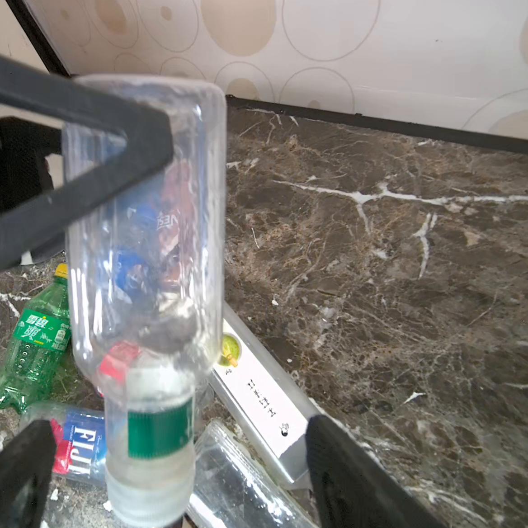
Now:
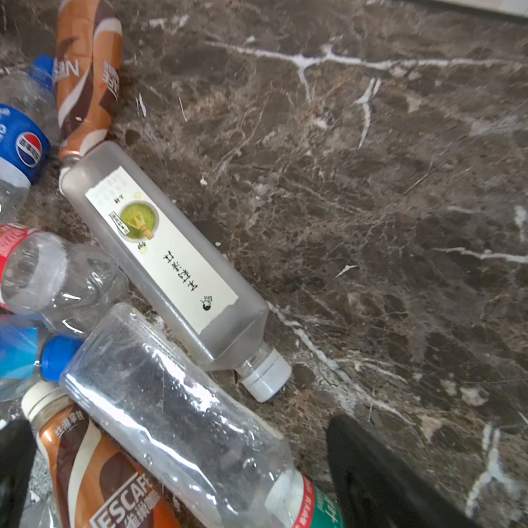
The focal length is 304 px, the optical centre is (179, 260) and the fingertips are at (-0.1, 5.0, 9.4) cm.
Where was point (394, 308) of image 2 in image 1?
[467, 441]
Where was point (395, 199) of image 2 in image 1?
[460, 330]
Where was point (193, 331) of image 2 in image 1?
[274, 454]
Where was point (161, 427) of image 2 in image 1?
out of view
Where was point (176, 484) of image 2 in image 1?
out of view
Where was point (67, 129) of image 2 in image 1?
[168, 262]
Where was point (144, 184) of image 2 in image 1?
[228, 315]
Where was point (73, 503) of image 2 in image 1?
out of view
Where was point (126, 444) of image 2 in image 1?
out of view
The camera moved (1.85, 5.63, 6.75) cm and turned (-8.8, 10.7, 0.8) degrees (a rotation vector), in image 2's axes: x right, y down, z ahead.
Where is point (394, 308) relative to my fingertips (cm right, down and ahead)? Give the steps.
Same point in image 1: (467, 441)
Lens distortion: small, but non-square pixels can throw off triangulation
Depth by eye ≈ 22.6 cm
Right of the camera ≈ 16.0 cm
Down from the camera ≈ 3.3 cm
From the fingertips = (right, down, depth) - fingertips = (16.0, 3.3, 22.6) - (-0.1, 5.0, 9.4) = (16.1, -1.7, 13.2) cm
If I closed now, would that point be between the fingertips? no
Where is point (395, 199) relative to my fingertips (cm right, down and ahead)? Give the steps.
Same point in image 1: (460, 330)
Lens distortion: small, but non-square pixels can throw off triangulation
Depth by eye ≈ 24.7 cm
Right of the camera ≈ 17.6 cm
Down from the camera ≈ -4.7 cm
From the fingertips = (right, down, depth) - fingertips = (17.6, -4.7, 24.7) - (-0.1, 5.0, 9.4) = (17.7, -9.7, 15.3) cm
If I closed now, would that point be between the fingertips? no
